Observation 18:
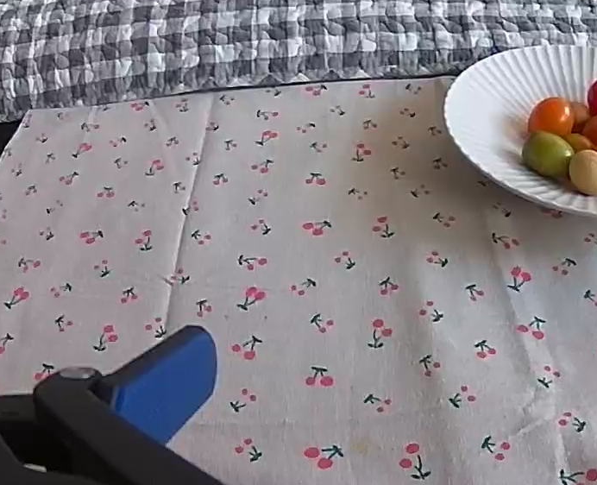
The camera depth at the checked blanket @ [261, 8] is 534 mm.
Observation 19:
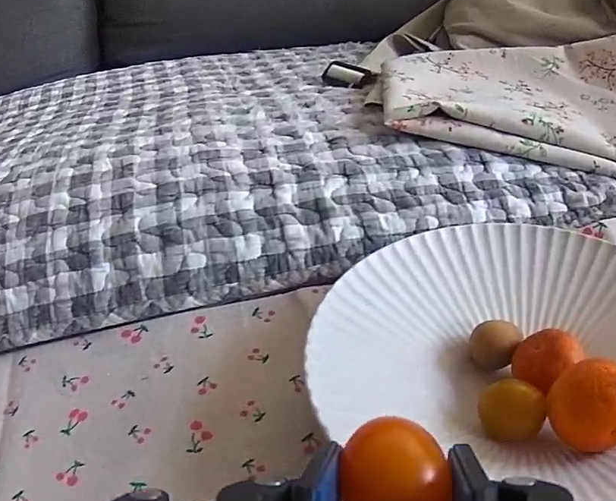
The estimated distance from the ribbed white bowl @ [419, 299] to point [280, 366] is 82 mm.
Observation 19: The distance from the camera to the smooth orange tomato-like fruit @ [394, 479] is 125 mm.
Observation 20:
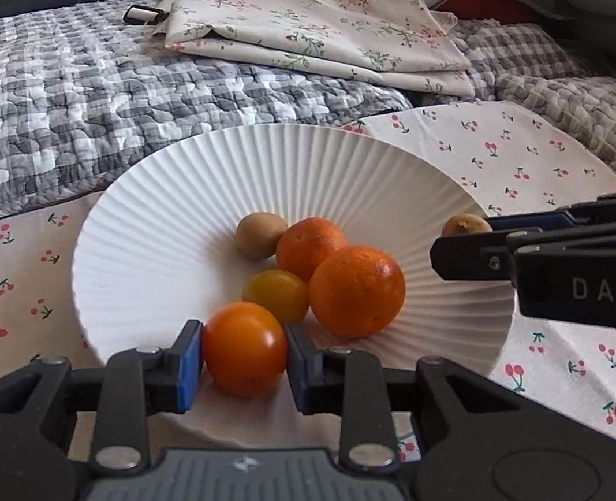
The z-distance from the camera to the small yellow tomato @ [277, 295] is 192 mm.
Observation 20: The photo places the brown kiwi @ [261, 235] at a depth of 222 mm.
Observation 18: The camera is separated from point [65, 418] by 87 mm.
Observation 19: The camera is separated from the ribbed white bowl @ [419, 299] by 296 mm.
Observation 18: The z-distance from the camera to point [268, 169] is 454 mm.
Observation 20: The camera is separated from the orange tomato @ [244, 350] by 132 mm.
